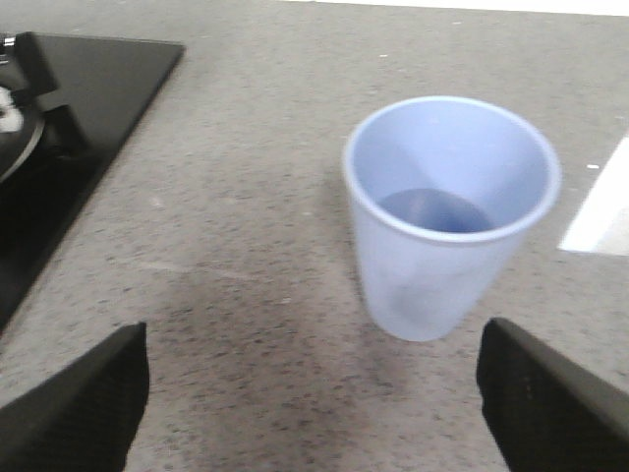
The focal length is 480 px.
The z-distance from the camera to the spot at pixel (290,29) is 47 cm.
Between the spot at pixel (427,260) and the spot at pixel (206,220), the greater distance from the camera belongs to the spot at pixel (206,220).
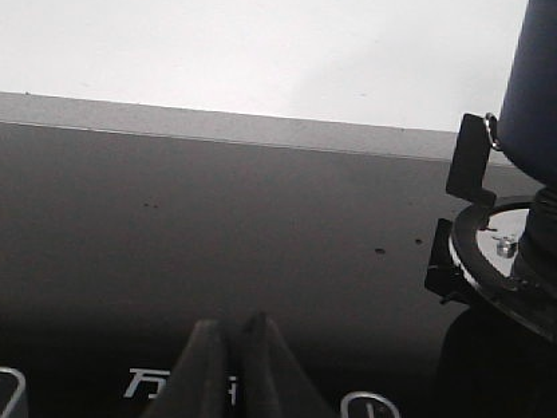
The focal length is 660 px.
The z-distance from the camera to the spot at pixel (340,138) is 54 cm.
Between the spot at pixel (78,130) and the spot at pixel (392,105), the greater distance from the camera belongs to the spot at pixel (392,105).
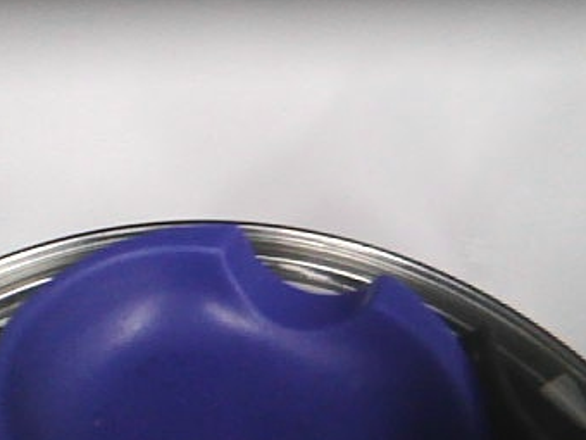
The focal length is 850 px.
The z-distance from the camera to the spot at pixel (378,411) is 10 cm.
Between the spot at pixel (573,137) and the spot at pixel (47,44), the greater distance from the camera belongs to the spot at pixel (573,137).
